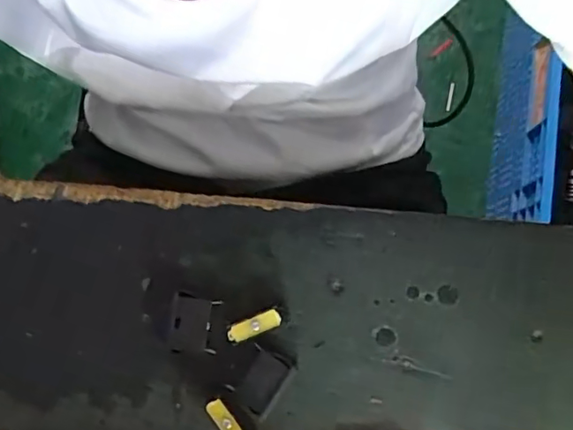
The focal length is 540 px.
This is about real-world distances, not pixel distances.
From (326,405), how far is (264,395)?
3.8 centimetres

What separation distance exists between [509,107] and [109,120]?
72.2cm

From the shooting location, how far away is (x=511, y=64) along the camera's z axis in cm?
92.0

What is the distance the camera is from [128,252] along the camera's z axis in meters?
0.331

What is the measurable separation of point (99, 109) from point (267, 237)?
0.787 ft

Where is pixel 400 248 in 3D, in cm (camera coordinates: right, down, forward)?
(6.8, 2.0, 32.5)

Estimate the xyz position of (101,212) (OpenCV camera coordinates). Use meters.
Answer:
(-0.114, -0.002, 0.334)

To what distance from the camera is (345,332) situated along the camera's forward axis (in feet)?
1.063

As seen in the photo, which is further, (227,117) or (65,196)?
(227,117)

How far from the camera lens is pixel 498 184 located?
37.42 inches

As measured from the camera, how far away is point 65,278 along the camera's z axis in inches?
13.03

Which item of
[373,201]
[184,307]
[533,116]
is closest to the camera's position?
[184,307]

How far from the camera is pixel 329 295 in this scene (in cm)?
32.5

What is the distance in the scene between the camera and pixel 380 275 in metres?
0.325

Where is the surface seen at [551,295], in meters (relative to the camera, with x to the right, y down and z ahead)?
(0.153, 0.046, 0.316)

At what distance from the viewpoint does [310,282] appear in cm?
32.5

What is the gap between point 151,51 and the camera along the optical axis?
30.1 cm

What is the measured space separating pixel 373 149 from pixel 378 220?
15.1 centimetres

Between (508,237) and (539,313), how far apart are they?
4.7 centimetres

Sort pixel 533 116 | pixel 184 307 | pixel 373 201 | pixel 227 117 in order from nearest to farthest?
pixel 184 307
pixel 227 117
pixel 373 201
pixel 533 116

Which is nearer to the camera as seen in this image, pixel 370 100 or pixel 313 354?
pixel 313 354

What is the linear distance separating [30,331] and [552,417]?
310 mm
